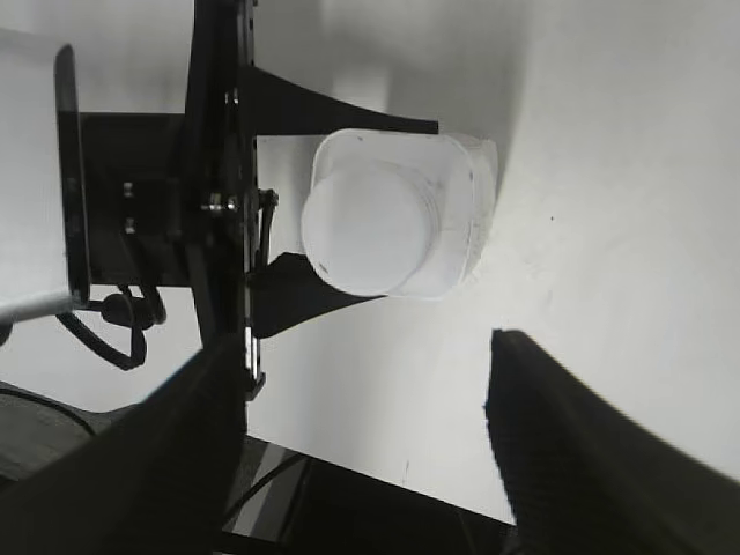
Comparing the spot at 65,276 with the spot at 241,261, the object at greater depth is the spot at 241,261.
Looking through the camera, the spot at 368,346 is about 32.5 cm away.
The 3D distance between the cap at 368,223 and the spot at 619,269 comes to 15.5 cm.
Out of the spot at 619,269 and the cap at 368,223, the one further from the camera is the spot at 619,269.
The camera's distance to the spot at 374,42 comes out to 27.5 cm.
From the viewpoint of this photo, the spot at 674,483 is 6.8 cm away.
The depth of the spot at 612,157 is 25.6 cm.
